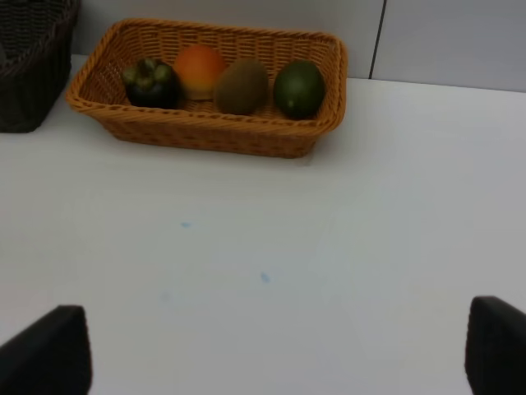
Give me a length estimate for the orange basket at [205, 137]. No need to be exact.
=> Roughly 297 mm.
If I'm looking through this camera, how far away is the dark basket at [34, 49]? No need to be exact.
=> The dark basket at [34, 49] sits about 539 mm away.
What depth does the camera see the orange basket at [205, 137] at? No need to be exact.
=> It's 552 mm away.
